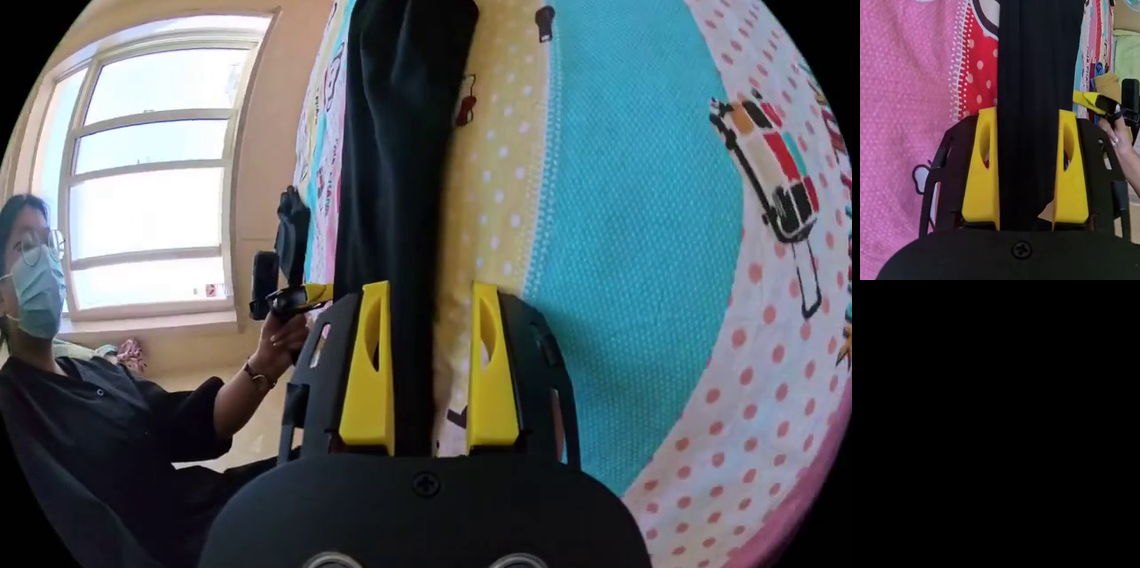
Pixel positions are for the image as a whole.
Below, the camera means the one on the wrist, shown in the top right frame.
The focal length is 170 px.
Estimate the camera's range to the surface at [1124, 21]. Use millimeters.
Approx. 1390 mm
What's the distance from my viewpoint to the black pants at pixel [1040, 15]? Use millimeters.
Approx. 190 mm
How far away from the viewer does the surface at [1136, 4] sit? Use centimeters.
Approx. 87.3 cm
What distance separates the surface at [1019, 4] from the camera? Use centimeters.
Approx. 16.9 cm
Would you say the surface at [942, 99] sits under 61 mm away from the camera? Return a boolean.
False
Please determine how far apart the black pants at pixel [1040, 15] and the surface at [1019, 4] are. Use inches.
Approx. 1.5 in
